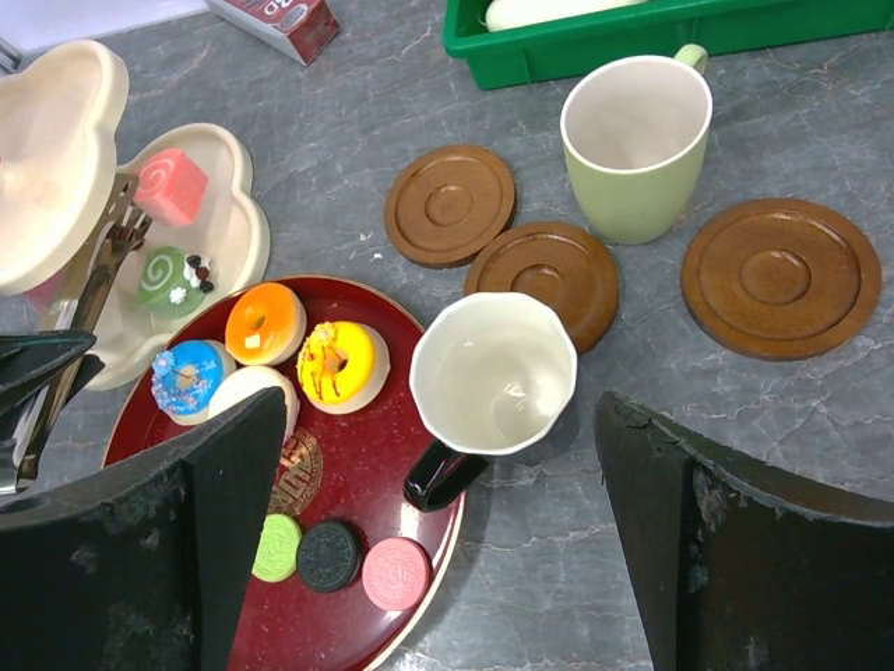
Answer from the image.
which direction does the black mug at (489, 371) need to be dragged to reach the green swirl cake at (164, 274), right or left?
left

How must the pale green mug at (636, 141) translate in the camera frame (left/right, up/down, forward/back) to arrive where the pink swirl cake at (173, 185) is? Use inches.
13.7 left, 0.4 down and 2.6 forward

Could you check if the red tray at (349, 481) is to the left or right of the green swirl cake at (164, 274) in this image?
right

